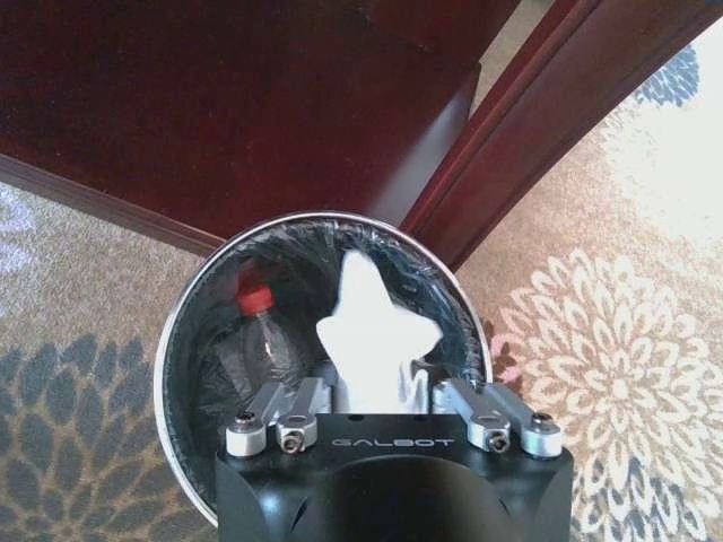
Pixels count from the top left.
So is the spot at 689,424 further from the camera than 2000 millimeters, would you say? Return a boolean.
False
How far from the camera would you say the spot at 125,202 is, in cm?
49.4
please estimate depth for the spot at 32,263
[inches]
20.1
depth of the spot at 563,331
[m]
0.714
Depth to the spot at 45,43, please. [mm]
527
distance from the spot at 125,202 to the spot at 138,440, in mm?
266
